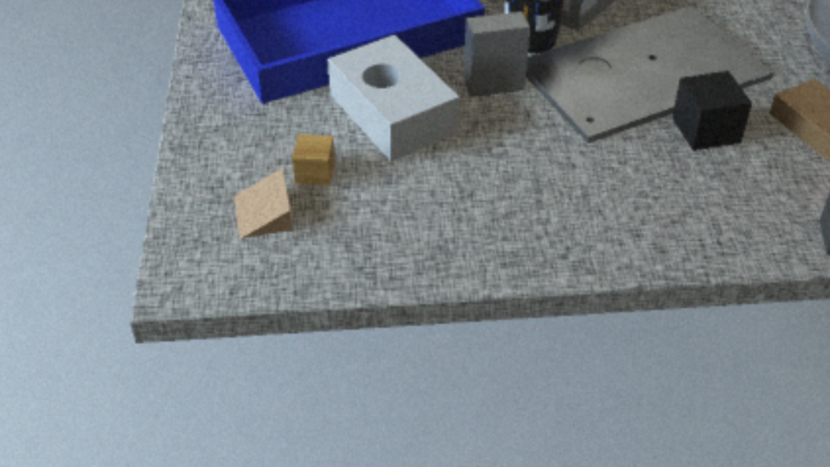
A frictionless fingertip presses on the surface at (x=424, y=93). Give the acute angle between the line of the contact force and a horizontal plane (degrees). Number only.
90
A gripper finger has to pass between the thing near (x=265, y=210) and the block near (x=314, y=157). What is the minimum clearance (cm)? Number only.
1
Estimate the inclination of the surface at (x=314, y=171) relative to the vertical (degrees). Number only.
0
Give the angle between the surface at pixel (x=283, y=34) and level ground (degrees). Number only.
0
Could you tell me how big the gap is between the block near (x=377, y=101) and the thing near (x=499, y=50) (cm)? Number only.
4
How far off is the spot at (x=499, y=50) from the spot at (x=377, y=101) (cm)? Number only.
13
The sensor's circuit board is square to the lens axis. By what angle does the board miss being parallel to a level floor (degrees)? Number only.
44
